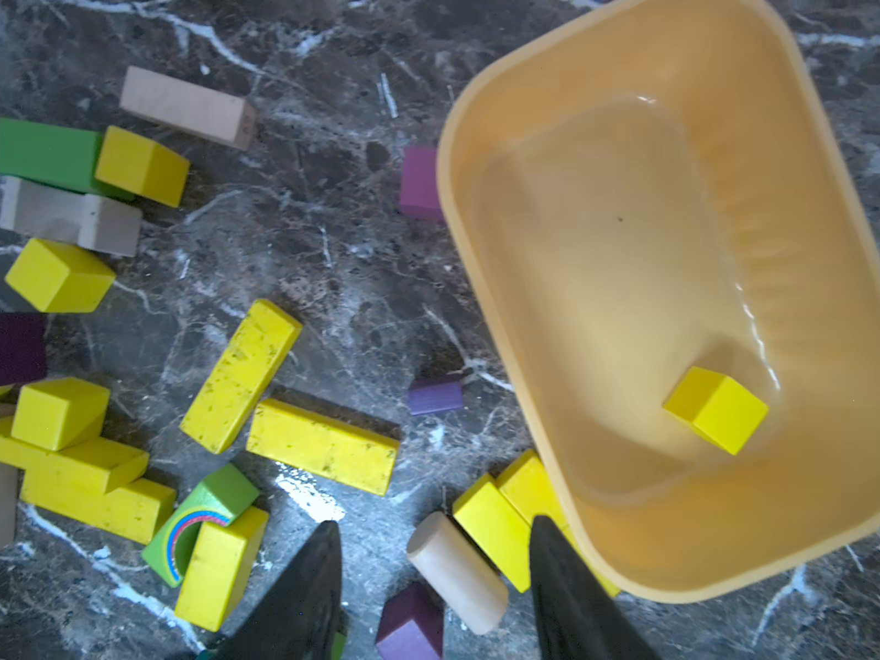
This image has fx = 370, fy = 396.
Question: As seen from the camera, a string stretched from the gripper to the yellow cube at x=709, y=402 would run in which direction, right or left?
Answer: right

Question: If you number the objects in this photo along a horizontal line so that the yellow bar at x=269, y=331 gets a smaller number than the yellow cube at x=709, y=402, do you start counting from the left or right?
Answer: left

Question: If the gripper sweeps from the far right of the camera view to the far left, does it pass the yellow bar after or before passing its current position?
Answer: after

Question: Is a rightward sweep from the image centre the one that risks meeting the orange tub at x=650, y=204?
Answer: yes

